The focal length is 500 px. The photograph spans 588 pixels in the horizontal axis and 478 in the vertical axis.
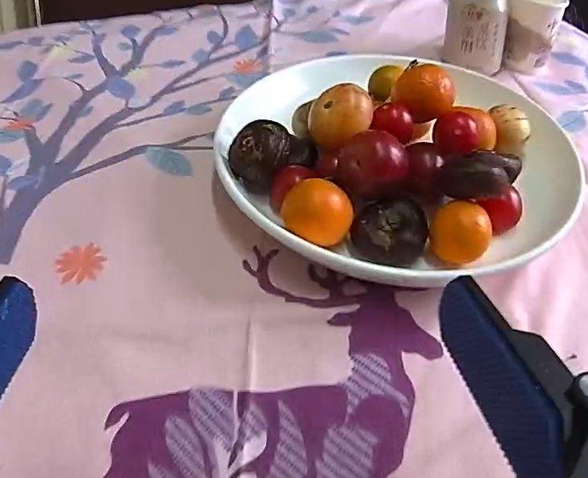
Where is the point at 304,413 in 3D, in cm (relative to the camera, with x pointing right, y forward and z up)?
(0.6, 22.4, -8.2)

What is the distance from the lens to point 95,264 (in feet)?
0.922

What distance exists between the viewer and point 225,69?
47.7 cm

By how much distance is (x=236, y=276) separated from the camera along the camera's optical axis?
28.0 cm

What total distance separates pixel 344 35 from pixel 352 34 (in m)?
0.011

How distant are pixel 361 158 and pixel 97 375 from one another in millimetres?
182

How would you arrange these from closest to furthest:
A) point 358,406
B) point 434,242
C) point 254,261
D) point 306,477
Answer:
point 306,477
point 358,406
point 434,242
point 254,261

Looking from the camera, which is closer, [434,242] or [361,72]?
[434,242]

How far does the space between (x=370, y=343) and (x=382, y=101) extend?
214 mm

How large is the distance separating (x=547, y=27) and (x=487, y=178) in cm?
28.5

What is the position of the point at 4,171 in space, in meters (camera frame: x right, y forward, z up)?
(-0.229, 0.344, 0.046)

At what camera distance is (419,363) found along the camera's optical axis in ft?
0.795

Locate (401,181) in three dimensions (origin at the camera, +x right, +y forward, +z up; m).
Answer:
(0.062, 0.280, 0.032)

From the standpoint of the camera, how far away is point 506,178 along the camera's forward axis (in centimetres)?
26.1

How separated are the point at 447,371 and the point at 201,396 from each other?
0.120 m

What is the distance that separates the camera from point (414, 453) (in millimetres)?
208

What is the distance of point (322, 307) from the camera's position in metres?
0.260

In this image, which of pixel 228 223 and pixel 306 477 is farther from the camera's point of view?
pixel 228 223

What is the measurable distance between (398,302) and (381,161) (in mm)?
77

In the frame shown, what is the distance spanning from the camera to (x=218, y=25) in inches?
21.08

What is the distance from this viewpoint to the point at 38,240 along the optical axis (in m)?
0.293

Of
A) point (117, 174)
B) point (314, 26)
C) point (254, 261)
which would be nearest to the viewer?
point (254, 261)

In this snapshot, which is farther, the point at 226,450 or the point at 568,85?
the point at 568,85
